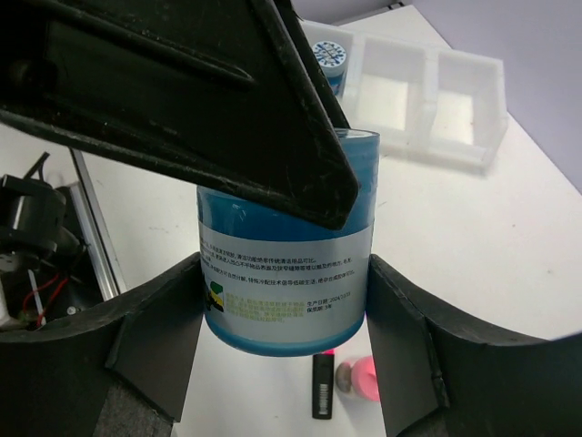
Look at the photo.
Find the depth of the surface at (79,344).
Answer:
0.062 m, roughly.
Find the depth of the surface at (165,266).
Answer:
0.484 m, roughly.
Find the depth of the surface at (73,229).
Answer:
0.489 m, roughly.
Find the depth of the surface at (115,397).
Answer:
0.074 m, roughly.
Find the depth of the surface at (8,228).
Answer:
0.340 m, roughly.
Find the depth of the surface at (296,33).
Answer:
0.143 m, roughly.
